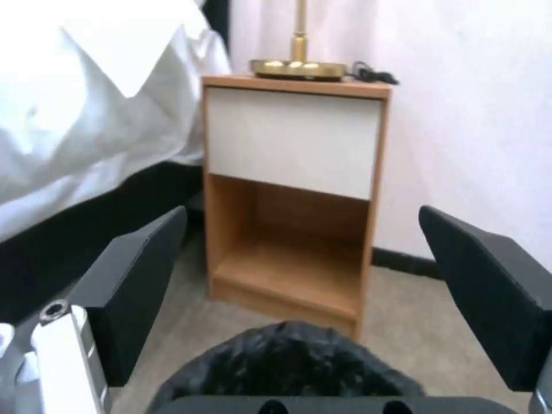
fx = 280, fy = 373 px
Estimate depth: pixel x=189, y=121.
529 millimeters
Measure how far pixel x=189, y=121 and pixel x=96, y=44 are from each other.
192 millimeters
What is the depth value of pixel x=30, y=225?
350 millimeters
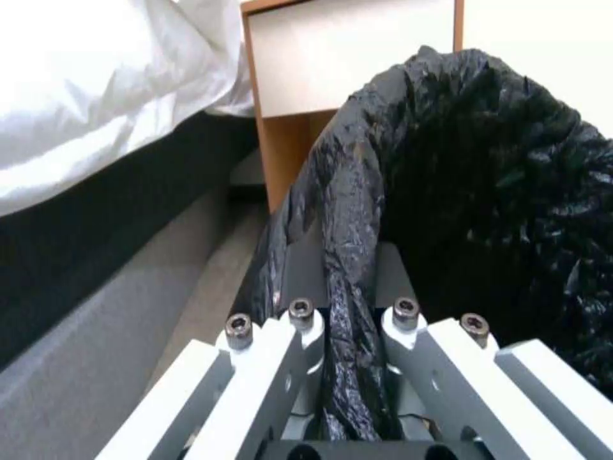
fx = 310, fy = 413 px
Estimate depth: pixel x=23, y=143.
286 millimeters
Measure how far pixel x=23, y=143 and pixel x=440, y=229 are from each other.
362 millimeters
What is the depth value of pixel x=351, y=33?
547 millimeters
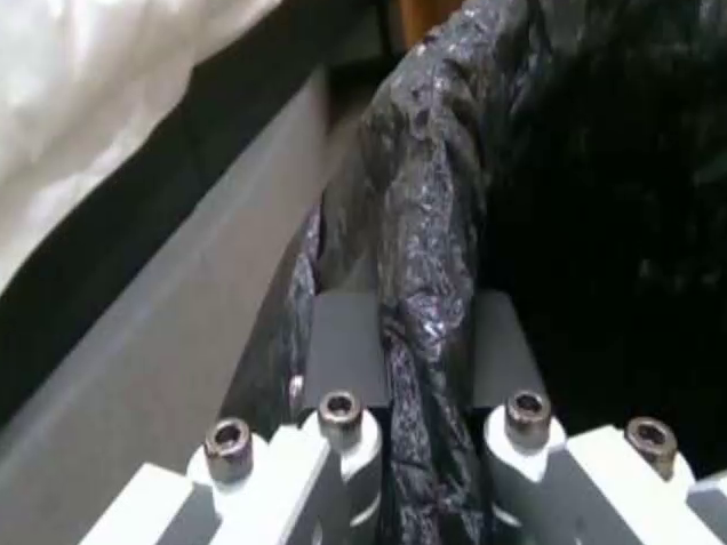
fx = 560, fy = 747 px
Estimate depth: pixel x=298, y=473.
81 millimeters
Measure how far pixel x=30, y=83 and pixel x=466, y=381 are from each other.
363 millimeters
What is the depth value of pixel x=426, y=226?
110 millimeters
